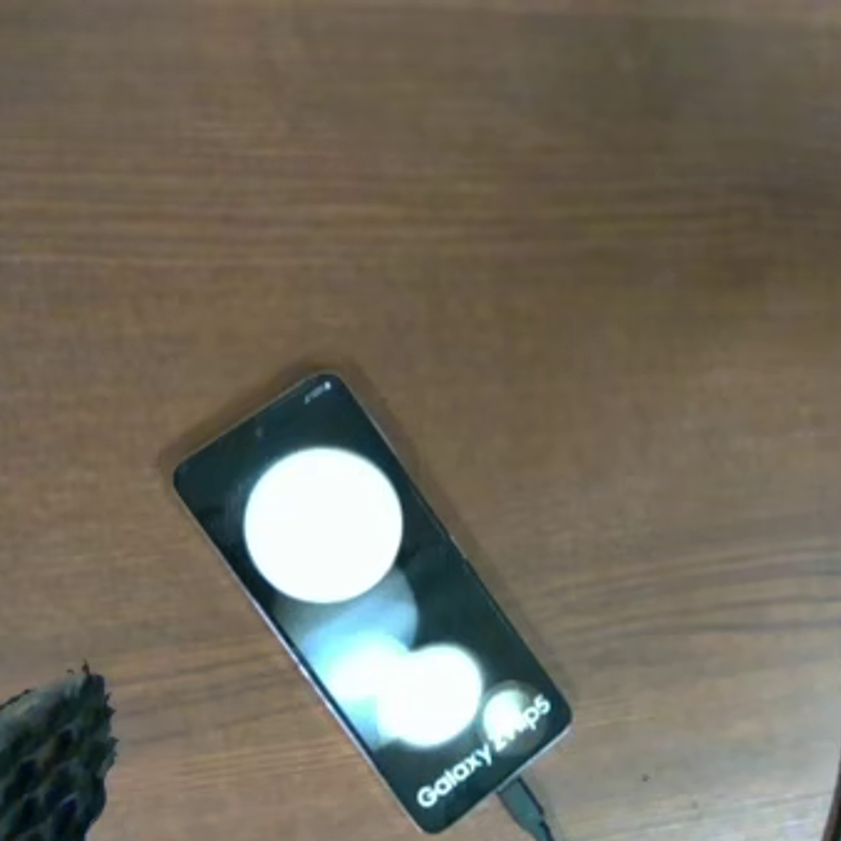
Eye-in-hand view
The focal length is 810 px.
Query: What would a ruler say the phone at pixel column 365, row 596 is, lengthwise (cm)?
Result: about 16.3 centimetres
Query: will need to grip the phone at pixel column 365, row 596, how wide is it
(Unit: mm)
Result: about 70 millimetres
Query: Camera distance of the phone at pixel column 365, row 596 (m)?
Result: about 0.293 metres
